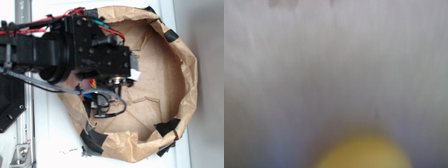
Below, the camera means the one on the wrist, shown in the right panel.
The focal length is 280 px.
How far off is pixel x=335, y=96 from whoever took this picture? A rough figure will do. 8 centimeters
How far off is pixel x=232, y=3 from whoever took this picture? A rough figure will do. 8 centimeters
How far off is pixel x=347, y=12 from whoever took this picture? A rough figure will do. 8 centimeters
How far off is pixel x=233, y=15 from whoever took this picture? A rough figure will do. 8 centimeters
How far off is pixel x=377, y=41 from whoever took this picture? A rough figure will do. 8 centimeters
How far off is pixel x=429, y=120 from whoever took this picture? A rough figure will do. 9 centimeters
